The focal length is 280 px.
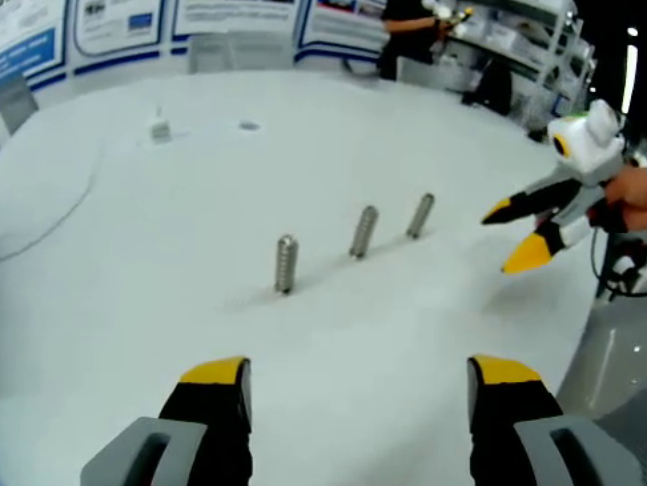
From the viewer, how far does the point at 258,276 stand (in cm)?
24.6

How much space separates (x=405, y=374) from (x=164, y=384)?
0.179m

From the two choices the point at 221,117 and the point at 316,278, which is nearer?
the point at 316,278

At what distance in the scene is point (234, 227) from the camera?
28.5cm

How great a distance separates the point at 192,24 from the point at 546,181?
7.068 feet

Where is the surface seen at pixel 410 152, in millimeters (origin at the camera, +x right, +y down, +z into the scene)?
(169, -178, 516)

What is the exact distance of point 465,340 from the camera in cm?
22.2

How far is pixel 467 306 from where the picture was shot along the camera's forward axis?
0.252 m

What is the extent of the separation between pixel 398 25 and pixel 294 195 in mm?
1326

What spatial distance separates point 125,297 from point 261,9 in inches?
86.11

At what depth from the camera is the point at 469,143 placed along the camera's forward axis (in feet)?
2.202

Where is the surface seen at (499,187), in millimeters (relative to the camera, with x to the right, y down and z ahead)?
(361, -113, 492)

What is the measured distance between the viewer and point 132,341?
0.570 ft

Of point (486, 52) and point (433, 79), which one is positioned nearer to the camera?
point (433, 79)

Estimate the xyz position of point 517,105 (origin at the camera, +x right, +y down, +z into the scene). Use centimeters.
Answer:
(157.8, -113.3, 172.8)

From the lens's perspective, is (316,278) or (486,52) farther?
(486,52)

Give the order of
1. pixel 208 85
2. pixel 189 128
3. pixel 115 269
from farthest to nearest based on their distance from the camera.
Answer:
pixel 208 85 → pixel 189 128 → pixel 115 269

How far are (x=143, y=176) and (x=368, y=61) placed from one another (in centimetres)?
257.5

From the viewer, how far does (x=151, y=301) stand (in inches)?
7.99

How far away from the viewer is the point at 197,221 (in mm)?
281

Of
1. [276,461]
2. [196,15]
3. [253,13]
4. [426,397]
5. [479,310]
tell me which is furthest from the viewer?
[253,13]

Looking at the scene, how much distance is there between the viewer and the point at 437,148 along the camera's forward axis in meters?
0.571

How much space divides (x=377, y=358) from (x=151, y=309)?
186 mm
